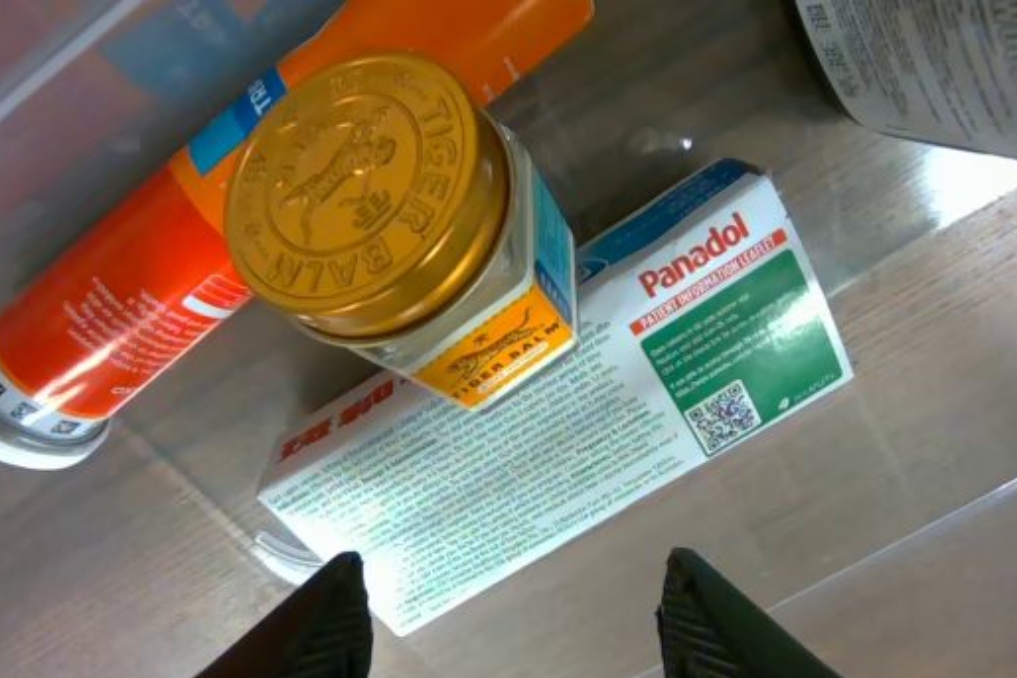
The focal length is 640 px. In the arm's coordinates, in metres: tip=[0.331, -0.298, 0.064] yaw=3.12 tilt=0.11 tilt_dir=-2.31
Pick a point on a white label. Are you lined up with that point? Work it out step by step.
White label: at (938, 66)
Spot straight below the gripper: (503, 451)
Error right in the image: about 0.064 m
Error up in the image: about 0.072 m
Image right, in the arm's axes = (cos(yaw), sin(yaw)) = (cos(3.12), sin(3.12)) = (-1.000, 0.022)
Image up, in the arm's axes = (-sin(yaw), cos(yaw)) = (-0.022, -1.000)
Move = error right * image right + error up * image up = 0.064 * (-1.000, 0.022) + 0.072 * (-0.022, -1.000) = (-0.066, -0.071) m
Goal = tip + move = (0.331, -0.298) + (-0.066, -0.071) = (0.265, -0.369) m
Distance to move = sqrt((-0.066)^2 + (-0.071)^2) = 0.097 m
Lined up (within 0.02 m)? 0.097 >= 0.02, so no
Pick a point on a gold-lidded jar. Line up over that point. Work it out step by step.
Gold-lidded jar: at (372, 174)
Spot straight below the gripper: (503, 451)
Error right in the image: about -0.018 m
Error up in the image: about 0.057 m
Image right, in the arm's axes = (cos(yaw), sin(yaw)) = (cos(3.12), sin(3.12)) = (-1.000, 0.022)
Image up, in the arm's axes = (-sin(yaw), cos(yaw)) = (-0.022, -1.000)
Move = error right * image right + error up * image up = -0.018 * (-1.000, 0.022) + 0.057 * (-0.022, -1.000) = (0.017, -0.057) m
Goal = tip + move = (0.331, -0.298) + (0.017, -0.057) = (0.348, -0.355) m
Distance to move = sqrt(0.017^2 + (-0.057)^2) = 0.059 m
Lined up before moving (within 0.02 m)? 0.059 >= 0.02, so no
